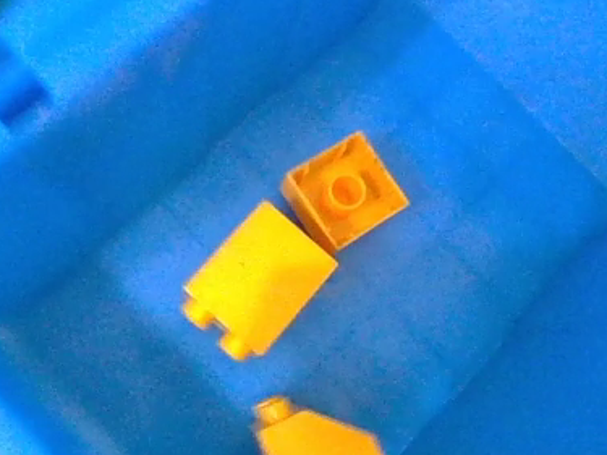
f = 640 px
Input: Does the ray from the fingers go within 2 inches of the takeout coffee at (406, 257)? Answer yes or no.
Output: Takeout coffee not visible.
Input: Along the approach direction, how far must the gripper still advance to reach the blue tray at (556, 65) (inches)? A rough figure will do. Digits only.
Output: 6
